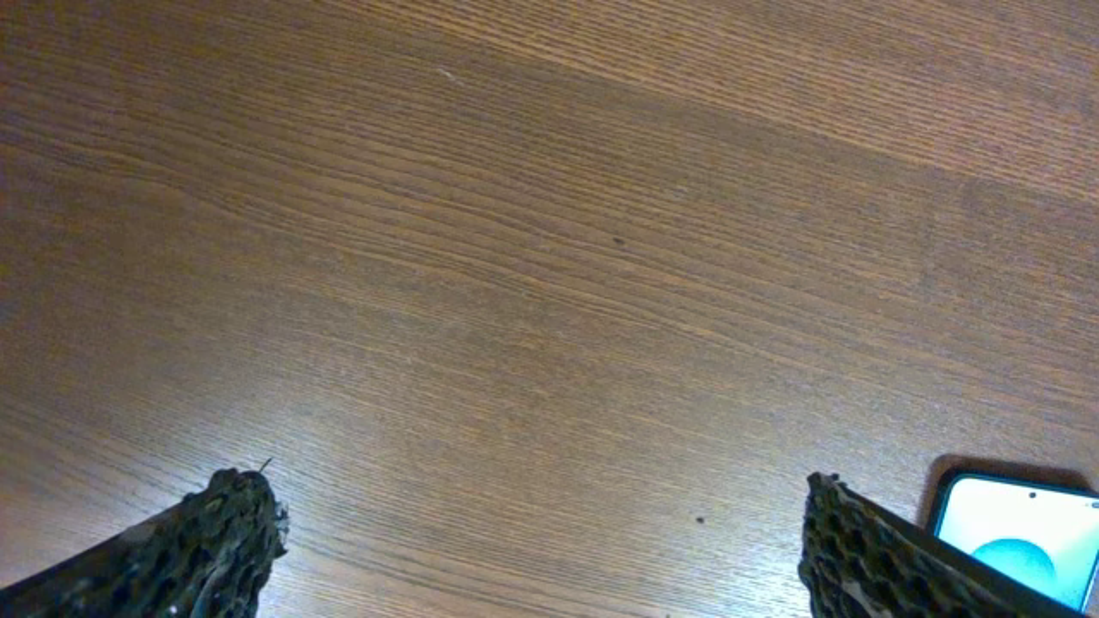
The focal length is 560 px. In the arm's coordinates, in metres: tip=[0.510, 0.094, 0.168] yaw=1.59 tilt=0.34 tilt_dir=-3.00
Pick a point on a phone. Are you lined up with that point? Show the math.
Phone: pixel (1017, 522)
Where the gripper would land: (565, 336)
Offset right in the picture ≈ 0.219 m
Offset up in the picture ≈ -0.087 m
Picture right, in the arm's axes = (cos(yaw), sin(yaw)) = (cos(1.59), sin(1.59)) = (-0.019, 1.000)
Picture up, in the arm's axes = (-sin(yaw), cos(yaw)) = (-1.000, -0.019)
Move = offset right × picture right + offset up × picture up = 0.219 × (-0.019, 1.000) + (-0.087) × (-1.000, -0.019) = (0.083, 0.221) m
New position = tip + move = (0.510, 0.094) + (0.083, 0.221) = (0.593, 0.315) m
Length of the move = √(0.083² + 0.221²) = 0.236 m
Lined up (within 0.02 m)? 0.236 ≥ 0.02, so no
